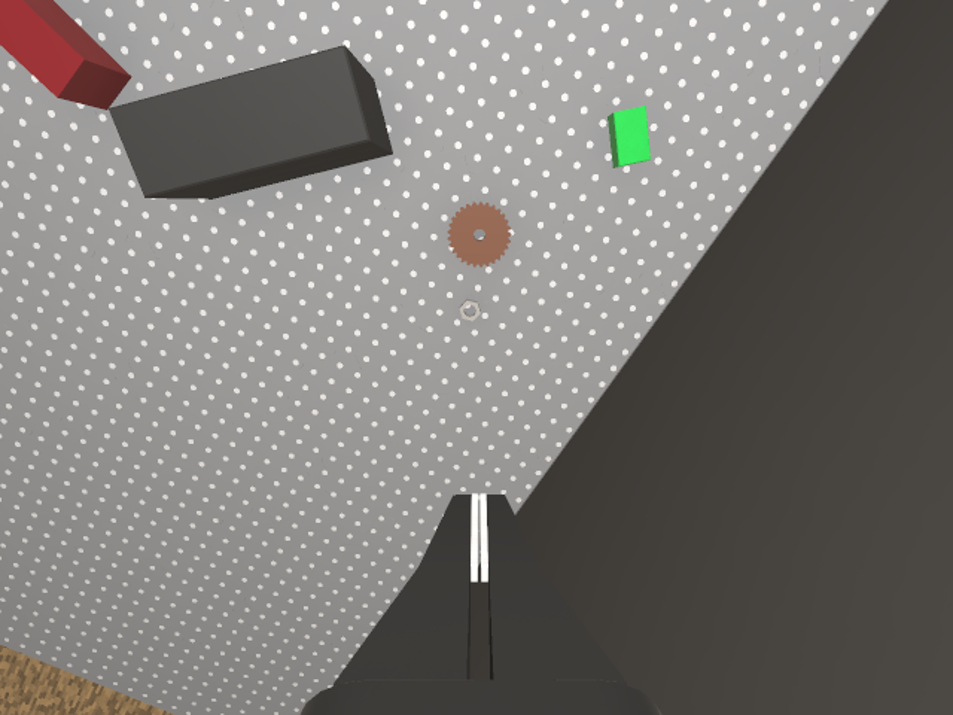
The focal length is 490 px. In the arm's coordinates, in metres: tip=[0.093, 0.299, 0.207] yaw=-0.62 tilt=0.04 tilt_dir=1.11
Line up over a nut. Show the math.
Nut: at (469, 316)
Going straight down, the gripper lands at: (480, 326)
Gap right in the image: about -0.009 m
Gap up in the image: about 0.011 m
Image right, in the arm's axes = (cos(yaw), sin(yaw)) = (cos(-0.62), sin(-0.62)) = (0.814, -0.581)
Image up, in the arm's axes = (-sin(yaw), cos(yaw)) = (0.581, 0.814)
Move = gap right * image right + gap up * image up = -0.009 * (0.814, -0.581) + 0.011 * (0.581, 0.814) = (-0.001, 0.014) m
Goal = tip + move = (0.093, 0.299) + (-0.001, 0.014) = (0.092, 0.313) m
Distance to move = sqrt((-0.001)^2 + 0.014^2) = 0.014 m
Lined up before moving (within 0.02 m)? 0.014 < 0.02, so yes
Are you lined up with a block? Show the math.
Block: at (629, 136)
Going straight down, the gripper lands at: (480, 326)
Gap right in the image: about 0.111 m
Gap up in the image: about 0.151 m
Image right, in the arm's axes = (cos(yaw), sin(yaw)) = (cos(-0.62), sin(-0.62)) = (0.814, -0.581)
Image up, in the arm's axes = (-sin(yaw), cos(yaw)) = (0.581, 0.814)
Move = gap right * image right + gap up * image up = 0.111 * (0.814, -0.581) + 0.151 * (0.581, 0.814) = (0.178, 0.058) m
Goal = tip + move = (0.093, 0.299) + (0.178, 0.058) = (0.271, 0.357) m
Distance to move = sqrt(0.178^2 + 0.058^2) = 0.187 m
Lined up (within 0.02 m)? 0.187 >= 0.02, so no
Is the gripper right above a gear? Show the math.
Gear: at (474, 222)
Going straight down, the gripper lands at: (480, 326)
Gap right in the image: about -0.005 m
Gap up in the image: about 0.089 m
Image right, in the arm's axes = (cos(yaw), sin(yaw)) = (cos(-0.62), sin(-0.62)) = (0.814, -0.581)
Image up, in the arm's axes = (-sin(yaw), cos(yaw)) = (0.581, 0.814)
Move = gap right * image right + gap up * image up = -0.005 * (0.814, -0.581) + 0.089 * (0.581, 0.814) = (0.048, 0.075) m
Goal = tip + move = (0.093, 0.299) + (0.048, 0.075) = (0.141, 0.374) m
Distance to move = sqrt(0.048^2 + 0.075^2) = 0.089 m
Lined up (within 0.02 m)? 0.089 >= 0.02, so no
